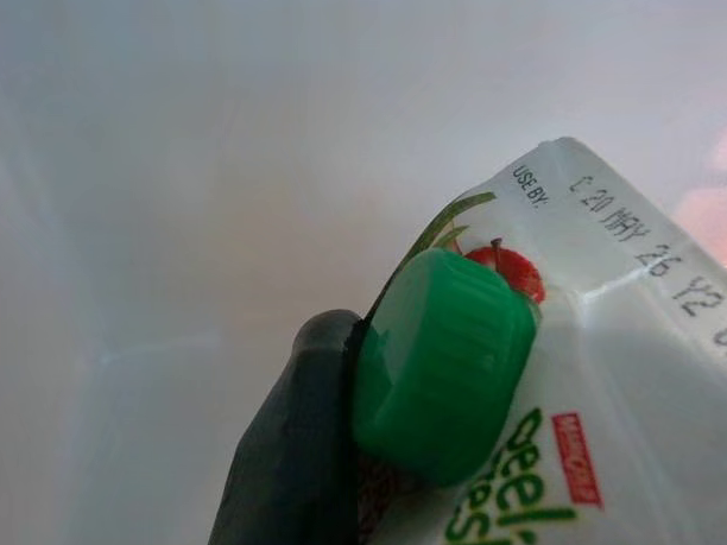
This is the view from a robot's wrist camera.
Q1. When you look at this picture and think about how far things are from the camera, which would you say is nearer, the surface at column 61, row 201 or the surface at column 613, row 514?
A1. The surface at column 613, row 514

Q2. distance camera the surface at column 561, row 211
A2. About 70 millimetres

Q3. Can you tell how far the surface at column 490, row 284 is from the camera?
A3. About 63 millimetres

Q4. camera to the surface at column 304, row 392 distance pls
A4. About 65 millimetres

